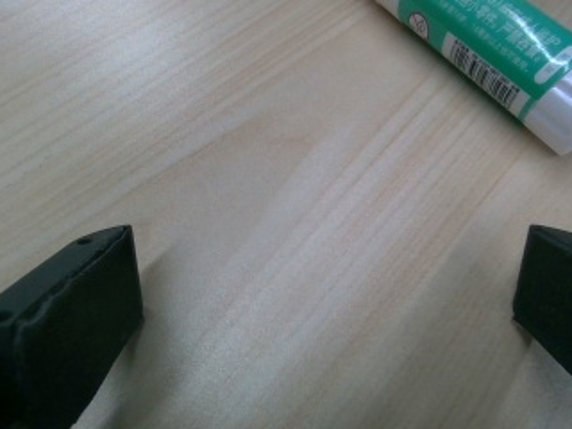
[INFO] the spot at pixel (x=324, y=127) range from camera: 12.6 centimeters
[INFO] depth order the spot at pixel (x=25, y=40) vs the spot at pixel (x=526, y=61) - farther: the spot at pixel (x=25, y=40)
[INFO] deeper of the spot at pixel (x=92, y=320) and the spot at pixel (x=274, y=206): the spot at pixel (x=274, y=206)
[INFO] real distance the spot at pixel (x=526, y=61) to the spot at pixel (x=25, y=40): 17.0 centimeters
